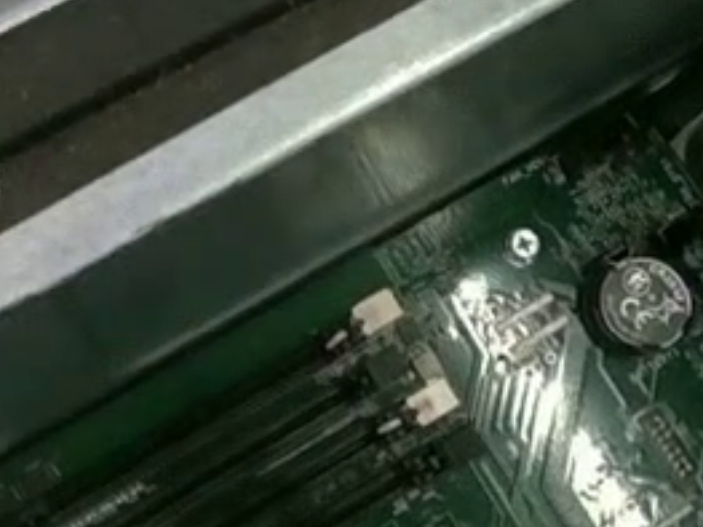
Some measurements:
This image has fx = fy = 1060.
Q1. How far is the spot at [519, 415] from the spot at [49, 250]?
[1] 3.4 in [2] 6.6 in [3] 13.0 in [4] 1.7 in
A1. [2]

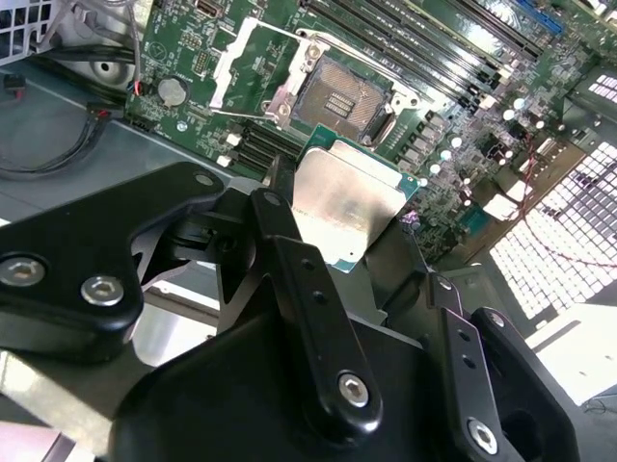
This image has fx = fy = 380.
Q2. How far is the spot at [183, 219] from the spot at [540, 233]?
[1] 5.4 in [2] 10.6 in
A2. [2]

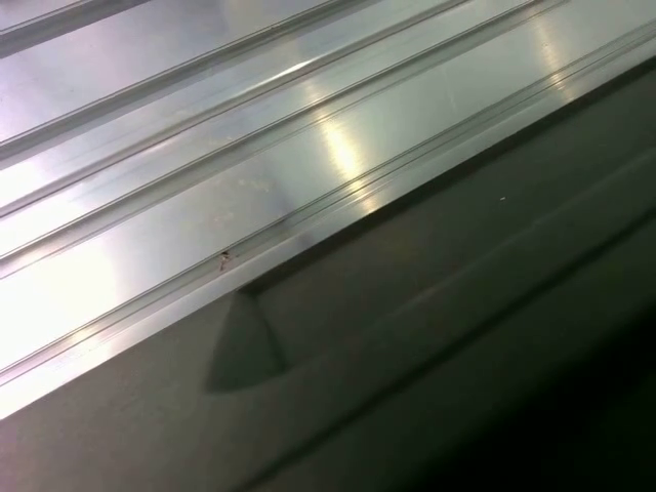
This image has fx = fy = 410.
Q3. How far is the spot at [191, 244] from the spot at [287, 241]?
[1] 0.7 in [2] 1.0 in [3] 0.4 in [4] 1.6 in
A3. [4]

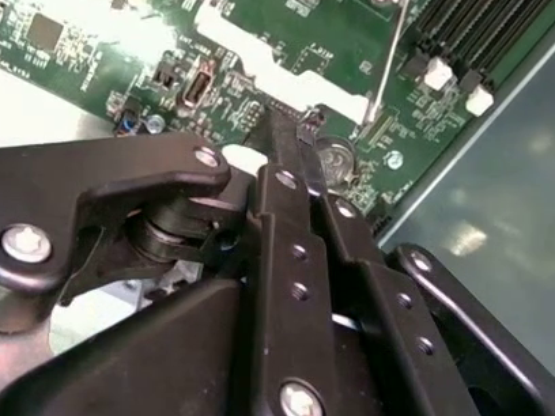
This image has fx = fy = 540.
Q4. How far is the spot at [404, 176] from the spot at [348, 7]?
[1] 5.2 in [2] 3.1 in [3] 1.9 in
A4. [2]

